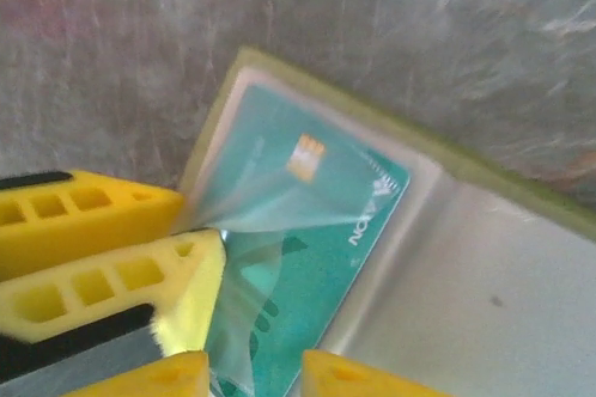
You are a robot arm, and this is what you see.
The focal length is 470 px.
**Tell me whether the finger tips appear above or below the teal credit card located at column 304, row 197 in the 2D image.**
The finger tips appear below the teal credit card located at column 304, row 197 in the 2D image.

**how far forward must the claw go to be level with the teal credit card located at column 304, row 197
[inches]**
That'd be 1.6 in.

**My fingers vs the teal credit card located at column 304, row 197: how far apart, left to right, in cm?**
From here, 1.2 cm to the right.

